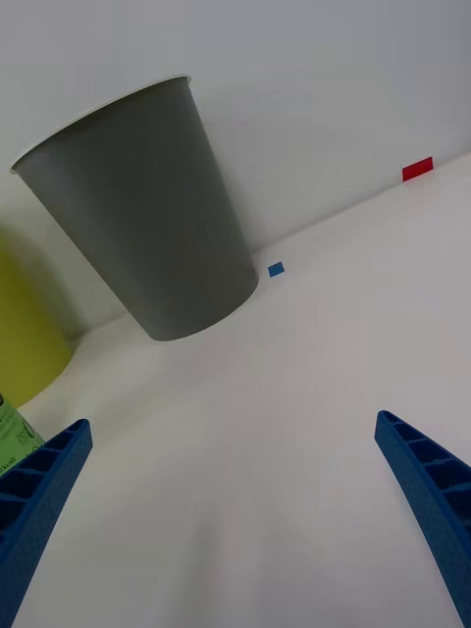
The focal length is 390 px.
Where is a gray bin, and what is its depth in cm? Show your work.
Position in the image: (146, 190)
Endpoints: (94, 111), (202, 328)
Span in the image = sqrt((202 - 94)^2 + (328 - 111)^2) = 242 px
Real span ≈ 22.7 cm
Distance = focal length * real span / span in the image = 390 * 22.7 / 242 = 36.6 cm
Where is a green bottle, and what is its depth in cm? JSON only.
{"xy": [17, 439], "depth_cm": 30.2}
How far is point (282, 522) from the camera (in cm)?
18.7
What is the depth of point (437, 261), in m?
0.329
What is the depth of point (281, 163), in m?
0.532
